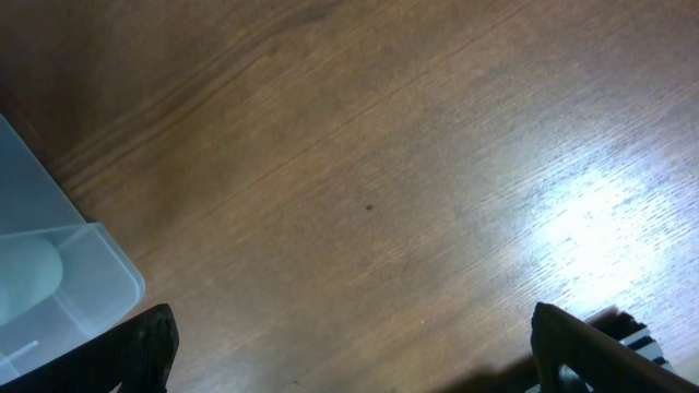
What distance is point <358, 103> from the camera at?
10.5 inches
In this image, is point <237, 183> over 6 inches away from the camera? Write 1 for yes and 0 for no.
1
At what distance from the camera does point <646, 133> appear?
10.2 inches
Is the separation between point <105, 210> and the camera under 30 inches? Write 1 for yes and 0 for no.
1
Depth estimate for point <646, 59>, please.
9.9 inches
What is the direct line distance between point <105, 210> and point <646, 133>?
16.7 inches
Estimate how far from the lens point <436, 301> is.
11.2 inches
Point <155, 262>: more than 4.8 inches from the lens or not? Write 1 for yes and 0 for no.
1
